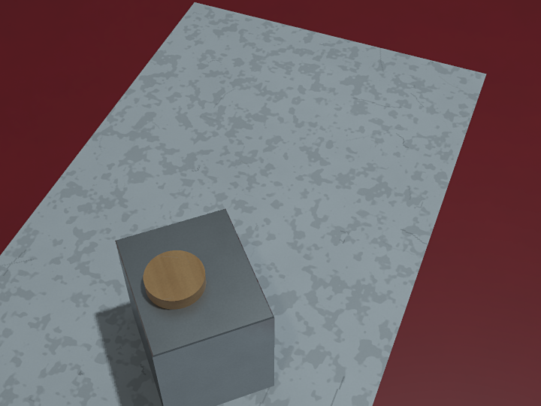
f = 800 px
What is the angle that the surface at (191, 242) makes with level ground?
0 degrees

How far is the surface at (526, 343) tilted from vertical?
90 degrees

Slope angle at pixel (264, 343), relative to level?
90 degrees

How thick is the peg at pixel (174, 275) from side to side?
2.6 centimeters

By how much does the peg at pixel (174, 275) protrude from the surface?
0.6 centimeters

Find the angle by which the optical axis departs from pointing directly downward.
40 degrees

